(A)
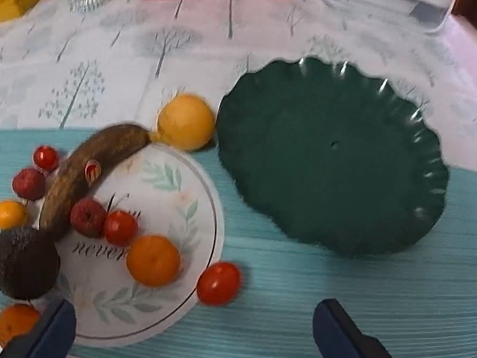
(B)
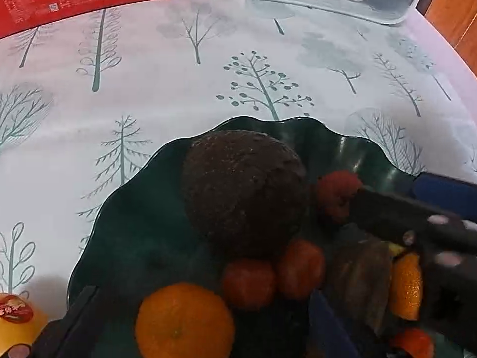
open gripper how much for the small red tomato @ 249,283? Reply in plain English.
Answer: Approximately 2.6 centimetres.
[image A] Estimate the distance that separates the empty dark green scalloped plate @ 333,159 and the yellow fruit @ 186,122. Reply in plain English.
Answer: That's roughly 14.3 centimetres.
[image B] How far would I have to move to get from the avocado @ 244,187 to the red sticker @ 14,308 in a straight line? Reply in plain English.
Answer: roughly 12.3 centimetres
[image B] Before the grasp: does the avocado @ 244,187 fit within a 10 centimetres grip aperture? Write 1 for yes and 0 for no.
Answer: 1
